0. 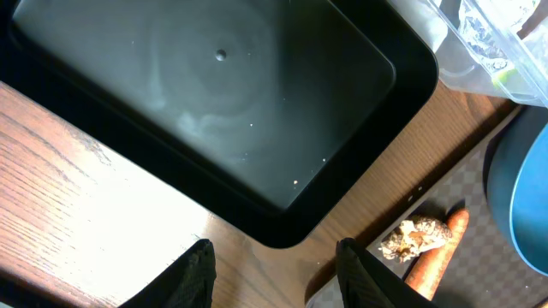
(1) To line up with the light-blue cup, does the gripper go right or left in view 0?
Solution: right
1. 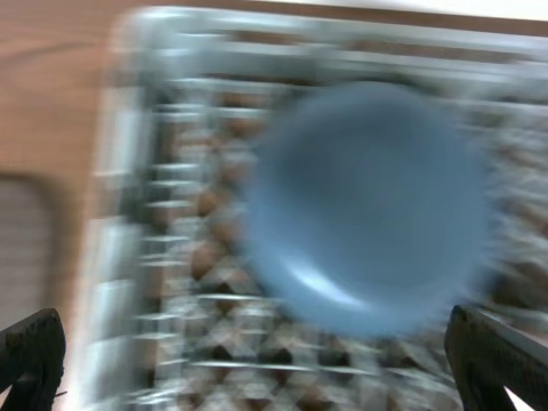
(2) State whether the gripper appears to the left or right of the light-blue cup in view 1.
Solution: left
